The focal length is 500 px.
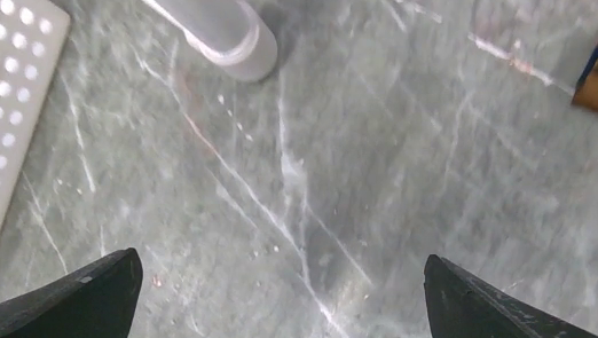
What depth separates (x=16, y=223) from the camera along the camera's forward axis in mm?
328

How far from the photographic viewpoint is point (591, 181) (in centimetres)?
24.9

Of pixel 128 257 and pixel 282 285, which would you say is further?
pixel 282 285

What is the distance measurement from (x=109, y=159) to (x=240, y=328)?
0.135 metres

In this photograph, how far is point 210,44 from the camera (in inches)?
9.45

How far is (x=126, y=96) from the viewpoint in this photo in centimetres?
31.7

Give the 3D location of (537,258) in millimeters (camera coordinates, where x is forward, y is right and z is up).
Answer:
(251, 124, -46)

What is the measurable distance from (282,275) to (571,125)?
0.174 m

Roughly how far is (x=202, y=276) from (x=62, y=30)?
0.596ft

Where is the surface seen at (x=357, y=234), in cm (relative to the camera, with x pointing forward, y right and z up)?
(27.4, 3.3, -3.7)

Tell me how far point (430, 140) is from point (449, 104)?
0.022 metres

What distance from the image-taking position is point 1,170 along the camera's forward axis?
1.018 ft

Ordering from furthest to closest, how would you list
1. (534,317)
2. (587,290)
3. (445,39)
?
(445,39)
(587,290)
(534,317)

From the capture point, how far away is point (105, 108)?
1.049 ft

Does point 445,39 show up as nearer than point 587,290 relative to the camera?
No

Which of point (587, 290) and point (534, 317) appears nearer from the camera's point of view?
point (534, 317)

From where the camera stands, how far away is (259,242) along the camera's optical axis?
0.942 ft

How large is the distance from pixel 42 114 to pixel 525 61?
0.297m

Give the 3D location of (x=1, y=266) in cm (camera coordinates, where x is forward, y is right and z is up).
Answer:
(32.7, -20.0, -6.6)

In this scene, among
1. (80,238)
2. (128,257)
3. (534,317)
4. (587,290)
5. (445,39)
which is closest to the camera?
(534,317)

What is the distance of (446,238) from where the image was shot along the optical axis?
26.3 centimetres

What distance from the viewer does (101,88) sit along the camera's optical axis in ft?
1.057

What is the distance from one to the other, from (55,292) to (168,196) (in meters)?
0.202
